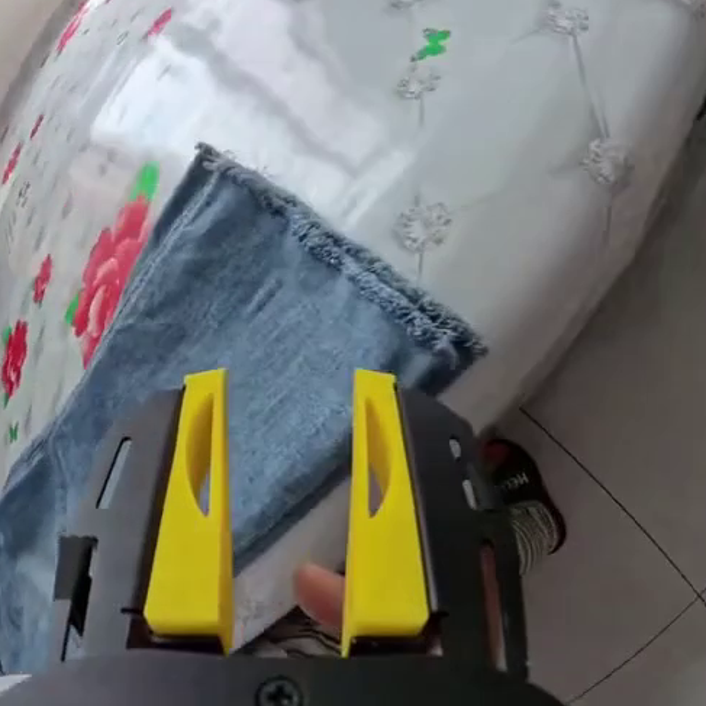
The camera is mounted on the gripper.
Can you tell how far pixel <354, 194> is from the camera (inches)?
Estimated at 14.3 in.
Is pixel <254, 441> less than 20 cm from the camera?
nope
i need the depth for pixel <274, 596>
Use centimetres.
About 34.8 cm from the camera.
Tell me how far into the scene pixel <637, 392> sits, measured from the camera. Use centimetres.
111.0 cm from the camera.
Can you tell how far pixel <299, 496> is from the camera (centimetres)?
Looks like 32.2 cm.
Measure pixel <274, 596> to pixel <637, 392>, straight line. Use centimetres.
Looks like 122.5 cm.
